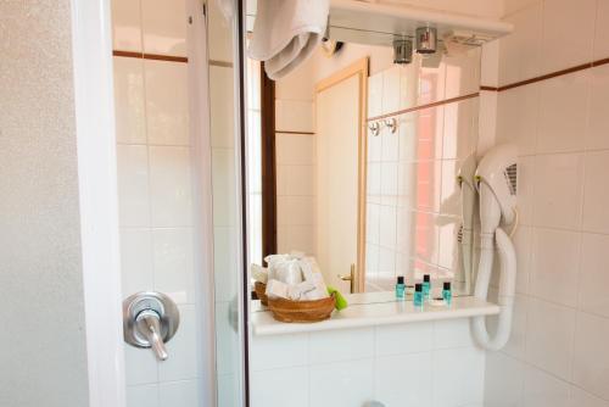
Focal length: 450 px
- the wall-mounted hair dryer at (491, 234)-the shower control plate at (149, 308) closer to camera: shower control plate
- the mirror at (366, 165) distance to camera (cm): 138.3
- the surface at (588, 99) or the surface at (38, 10) nearer camera: surface at (38, 10)
